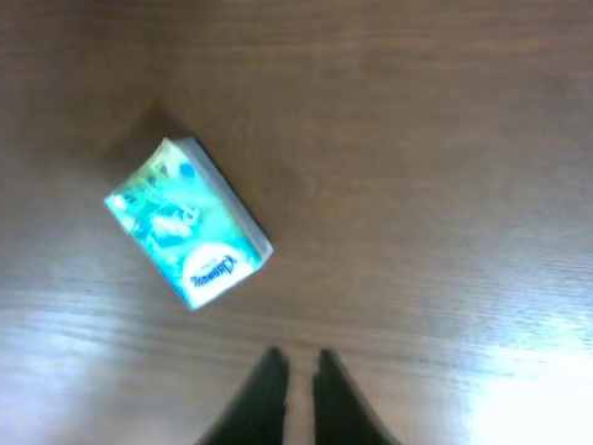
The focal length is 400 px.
[request] Is the surface at <129, 255> less than 0.6 m away from where the picture was taken? Return JSON.
[reply] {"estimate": true}
[request] Is the surface at <340, 313> less than 0.5 m away from where the picture was taken? Return JSON.
[reply] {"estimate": true}
[request] Is the surface at <332, 114> less than 0.13 m away from where the picture was taken? Return JSON.
[reply] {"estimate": false}
[request] Is the surface at <512, 338> less than 0.3 m away from where the picture was taken? Return JSON.
[reply] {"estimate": true}
[request] Is the surface at <351, 192> less than 0.5 m away from where the picture was taken? Return JSON.
[reply] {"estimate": true}
[request] Is the surface at <339, 190> less than 0.09 m away from where the picture was taken? Return JSON.
[reply] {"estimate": false}
